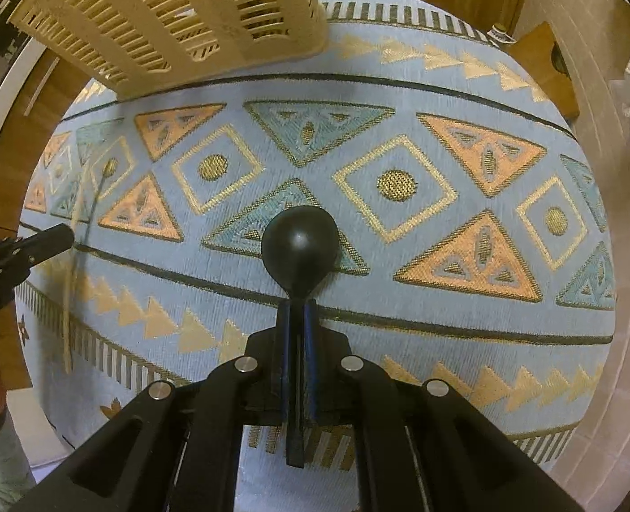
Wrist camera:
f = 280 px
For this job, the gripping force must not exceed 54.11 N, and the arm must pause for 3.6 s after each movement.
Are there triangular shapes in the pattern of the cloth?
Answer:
Yes, the cloth's pattern includes triangular shapes.
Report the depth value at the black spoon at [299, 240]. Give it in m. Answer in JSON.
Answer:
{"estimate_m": 0.119}
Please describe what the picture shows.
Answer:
A black gripper holds a dark spoon above a table covered with a blue geometric-patterned cloth, with a slotted plastic basket at the far edge.
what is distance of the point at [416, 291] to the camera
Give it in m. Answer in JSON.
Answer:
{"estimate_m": 0.123}
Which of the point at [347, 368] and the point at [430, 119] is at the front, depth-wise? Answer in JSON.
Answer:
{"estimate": "point at [347, 368]"}
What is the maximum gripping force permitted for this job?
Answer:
The maximum permitted gripping force is 54.11 N.
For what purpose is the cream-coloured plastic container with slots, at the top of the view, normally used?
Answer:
Holding or storing items
